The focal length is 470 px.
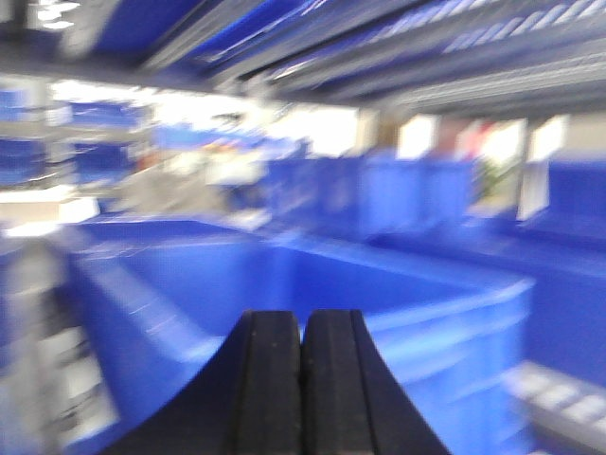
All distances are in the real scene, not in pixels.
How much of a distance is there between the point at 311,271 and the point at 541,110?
0.967 metres

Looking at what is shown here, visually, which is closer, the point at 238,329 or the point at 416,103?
the point at 238,329

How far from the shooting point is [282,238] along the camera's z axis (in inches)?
28.93

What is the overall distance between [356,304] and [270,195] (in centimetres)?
57.5

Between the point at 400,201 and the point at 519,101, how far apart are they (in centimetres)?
53.9

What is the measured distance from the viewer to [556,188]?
40.16 inches

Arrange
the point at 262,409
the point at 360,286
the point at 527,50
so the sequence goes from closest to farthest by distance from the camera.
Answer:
the point at 262,409
the point at 360,286
the point at 527,50

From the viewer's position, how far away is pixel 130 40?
827 mm

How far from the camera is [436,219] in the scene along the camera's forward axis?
3.078 feet

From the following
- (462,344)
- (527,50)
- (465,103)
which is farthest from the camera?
(465,103)

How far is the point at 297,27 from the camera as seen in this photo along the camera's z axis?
71.7 centimetres

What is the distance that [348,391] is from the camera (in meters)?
0.084

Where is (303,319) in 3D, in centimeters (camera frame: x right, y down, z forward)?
(1.7, 17.3, 71.4)

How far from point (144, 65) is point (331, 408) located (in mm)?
915

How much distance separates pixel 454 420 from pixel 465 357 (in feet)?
0.199

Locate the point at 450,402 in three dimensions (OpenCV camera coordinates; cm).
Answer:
(11.5, 14.3, 34.5)

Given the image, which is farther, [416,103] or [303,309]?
[416,103]

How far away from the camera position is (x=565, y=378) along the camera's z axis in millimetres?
638

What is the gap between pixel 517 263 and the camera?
2.066 feet

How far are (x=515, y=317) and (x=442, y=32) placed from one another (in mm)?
460

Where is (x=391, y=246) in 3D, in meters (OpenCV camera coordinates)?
(0.185, 0.075, 0.874)

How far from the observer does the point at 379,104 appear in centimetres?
124.1

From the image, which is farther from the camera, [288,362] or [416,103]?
[416,103]
